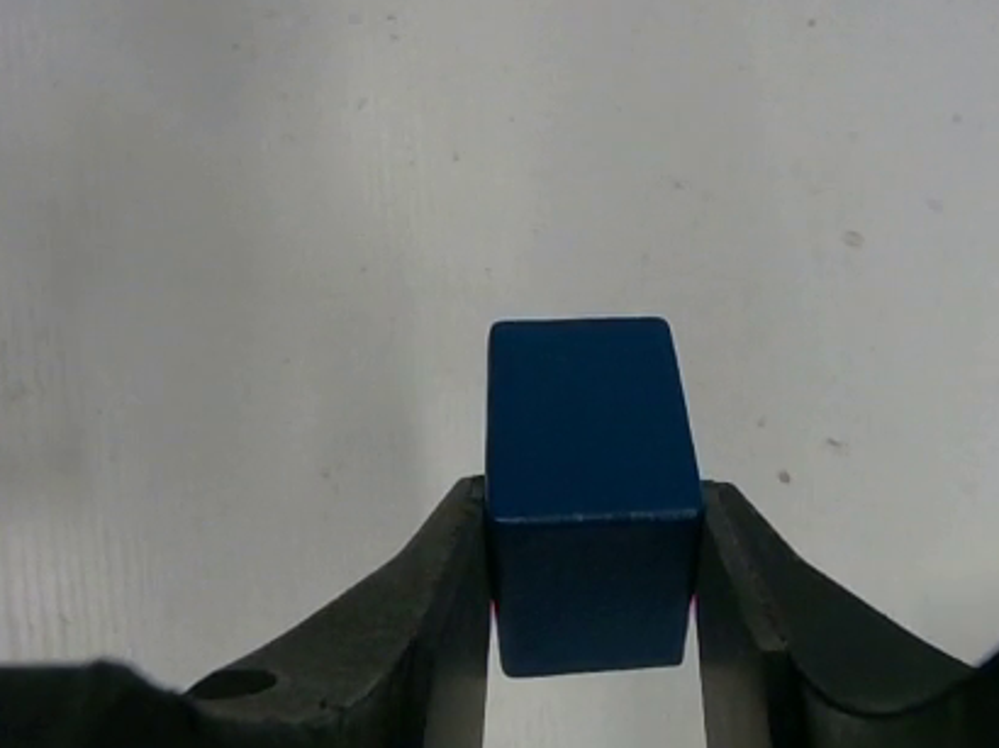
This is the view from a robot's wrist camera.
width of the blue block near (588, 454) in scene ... 29 mm
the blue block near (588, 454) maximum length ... 55 mm
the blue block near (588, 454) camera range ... 135 mm
